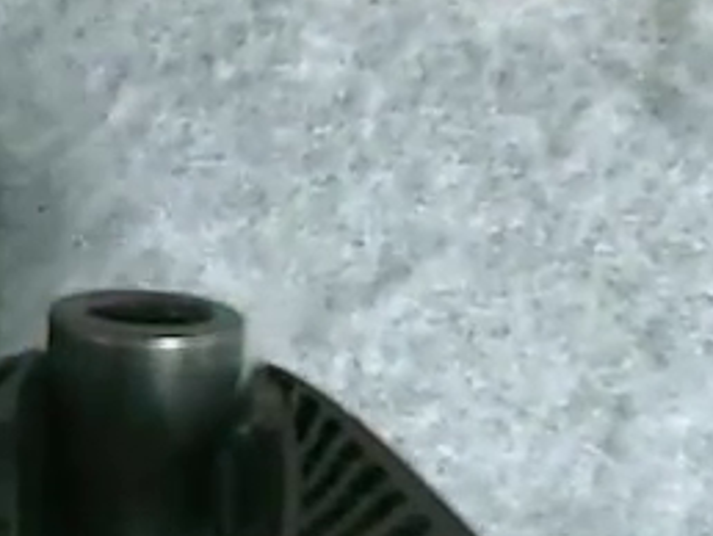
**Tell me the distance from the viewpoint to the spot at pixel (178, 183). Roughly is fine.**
~7 in.

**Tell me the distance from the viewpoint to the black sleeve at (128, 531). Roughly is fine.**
~4 in.

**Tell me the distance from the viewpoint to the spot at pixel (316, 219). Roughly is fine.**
~7 in.

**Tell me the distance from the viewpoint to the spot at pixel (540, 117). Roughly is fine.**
~8 in.

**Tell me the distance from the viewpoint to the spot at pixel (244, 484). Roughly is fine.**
~5 in.

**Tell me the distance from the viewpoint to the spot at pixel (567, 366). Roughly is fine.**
~7 in.

